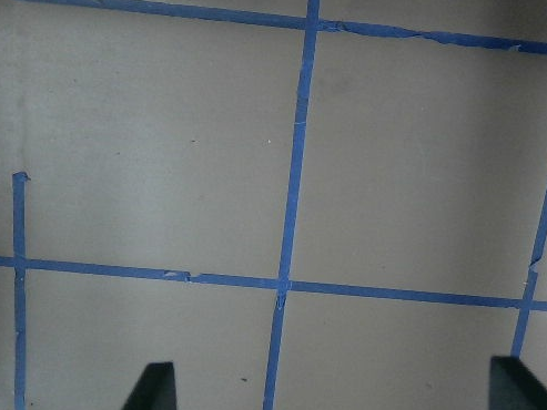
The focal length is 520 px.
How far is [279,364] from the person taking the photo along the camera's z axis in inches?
20.37

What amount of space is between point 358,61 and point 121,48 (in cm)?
20.3

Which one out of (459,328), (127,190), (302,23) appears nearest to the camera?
(302,23)

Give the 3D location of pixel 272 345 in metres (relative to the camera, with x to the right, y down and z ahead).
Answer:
(-0.001, 0.137, 0.512)

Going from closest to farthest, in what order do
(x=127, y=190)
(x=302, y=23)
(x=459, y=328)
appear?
(x=302, y=23), (x=127, y=190), (x=459, y=328)

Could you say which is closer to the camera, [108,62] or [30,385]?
[108,62]

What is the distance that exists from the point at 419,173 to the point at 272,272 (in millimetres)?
165

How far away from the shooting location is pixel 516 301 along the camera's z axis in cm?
49.9

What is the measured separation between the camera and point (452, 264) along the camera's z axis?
48.9cm

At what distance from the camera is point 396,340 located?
51.0cm

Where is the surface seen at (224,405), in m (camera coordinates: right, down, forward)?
(-0.049, 0.201, 0.529)

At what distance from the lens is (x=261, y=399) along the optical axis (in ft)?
1.732

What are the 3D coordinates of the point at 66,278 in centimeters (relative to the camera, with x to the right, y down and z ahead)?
(-19.5, 6.9, 49.5)

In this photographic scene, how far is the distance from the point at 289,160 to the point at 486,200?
187 mm

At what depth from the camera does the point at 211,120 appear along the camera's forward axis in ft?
1.492

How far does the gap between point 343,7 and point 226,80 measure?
117mm

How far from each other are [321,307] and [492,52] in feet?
0.918

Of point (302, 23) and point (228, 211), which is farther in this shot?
point (228, 211)

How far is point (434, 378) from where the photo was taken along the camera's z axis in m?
0.521

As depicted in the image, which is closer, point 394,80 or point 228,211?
point 394,80

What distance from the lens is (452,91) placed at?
1.464ft

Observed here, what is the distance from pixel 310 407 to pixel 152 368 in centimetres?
42.5

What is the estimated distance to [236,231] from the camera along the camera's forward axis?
48.1 centimetres
